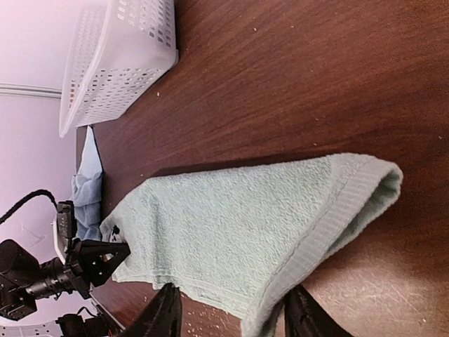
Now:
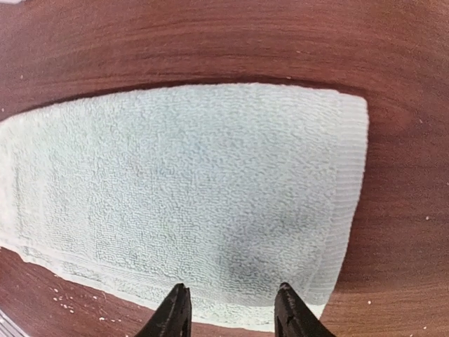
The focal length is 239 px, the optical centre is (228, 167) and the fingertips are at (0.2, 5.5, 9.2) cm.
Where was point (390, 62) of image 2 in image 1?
[392, 94]
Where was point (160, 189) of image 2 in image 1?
[265, 241]
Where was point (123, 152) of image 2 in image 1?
[238, 213]
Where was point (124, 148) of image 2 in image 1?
[238, 210]
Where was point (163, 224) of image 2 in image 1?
[268, 265]
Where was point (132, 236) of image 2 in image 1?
[246, 272]
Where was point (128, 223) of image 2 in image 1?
[243, 263]
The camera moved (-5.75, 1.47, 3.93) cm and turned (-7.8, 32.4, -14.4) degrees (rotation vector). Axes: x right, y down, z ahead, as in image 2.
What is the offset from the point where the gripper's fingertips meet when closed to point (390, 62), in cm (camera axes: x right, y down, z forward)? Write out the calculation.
In image 1: (392, 94)
Lens distortion: significant, but it mostly cancels in the depth
Corrected for the turn = (392, 94) rotated by (7.8, -32.4, 14.4) degrees = (254, 96)
Parallax in x = 254 − 390 = -136 px
Pixels from centre = 254 − 228 = 26 px
Depth = (focal length × move right − pixels from centre × move ahead) / parallax = (239 × (-5.75) − 26 × 3.93) / (-136) = (-1374.25 − 102.18) / (-136) = -1476.43 / (-136) = 10.9 cm
Right of the camera ≈ 9.7 cm
Down from the camera ≈ -6.2 cm
Offset = (right, down, depth) − fingertips = (9.7, -6.2, 10.9) − (0.2, 5.5, 9.2) = (9.5, -11.7, 1.7) cm
Between the fingers? no
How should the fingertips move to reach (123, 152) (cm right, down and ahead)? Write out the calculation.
In image 1: (238, 213)
Lens distortion: too large to triangulate
Estimated depth ≈ 13.2 cm
Right of the camera ≈ -6.2 cm
Down from the camera ≈ -0.9 cm
Offset = (right, down, depth) − fingertips = (-6.2, -0.9, 13.2) − (0.2, 5.5, 9.2) = (-6.4, -6.4, 4.0) cm
Between the fingers? no
